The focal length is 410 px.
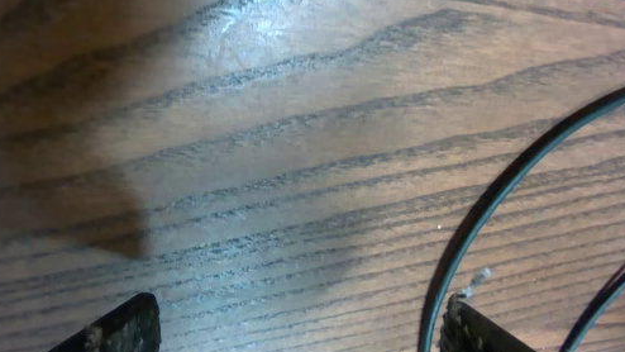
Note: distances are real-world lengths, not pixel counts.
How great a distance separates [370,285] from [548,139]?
7.5 centimetres

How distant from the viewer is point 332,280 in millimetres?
130

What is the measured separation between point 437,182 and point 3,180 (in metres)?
0.11

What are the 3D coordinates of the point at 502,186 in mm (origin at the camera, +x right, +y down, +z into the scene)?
(63, 4, 136)

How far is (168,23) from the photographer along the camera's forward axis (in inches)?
3.37

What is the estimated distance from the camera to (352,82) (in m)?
0.10

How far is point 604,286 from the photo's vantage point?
0.598 ft

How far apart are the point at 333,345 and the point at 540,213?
3.45 inches

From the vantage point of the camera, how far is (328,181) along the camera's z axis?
0.11m

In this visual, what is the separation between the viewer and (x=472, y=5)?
0.346 feet

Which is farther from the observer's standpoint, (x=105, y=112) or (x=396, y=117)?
(x=396, y=117)

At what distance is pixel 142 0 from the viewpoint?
0.08 metres

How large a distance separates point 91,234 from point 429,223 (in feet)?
0.32

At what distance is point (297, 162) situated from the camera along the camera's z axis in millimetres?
109

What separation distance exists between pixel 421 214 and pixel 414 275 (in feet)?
0.08

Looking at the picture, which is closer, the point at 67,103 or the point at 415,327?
the point at 67,103

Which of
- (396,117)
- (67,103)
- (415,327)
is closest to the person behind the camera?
(67,103)

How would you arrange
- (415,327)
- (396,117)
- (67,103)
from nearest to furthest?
(67,103) < (396,117) < (415,327)

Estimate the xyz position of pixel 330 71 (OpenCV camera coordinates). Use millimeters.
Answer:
(4, -26, 101)

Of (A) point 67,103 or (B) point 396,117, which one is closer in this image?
(A) point 67,103

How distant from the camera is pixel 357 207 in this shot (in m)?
0.12

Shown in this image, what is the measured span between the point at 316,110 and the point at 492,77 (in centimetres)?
5.3

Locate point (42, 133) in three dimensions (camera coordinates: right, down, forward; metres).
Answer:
(-0.058, -0.009, 0.087)
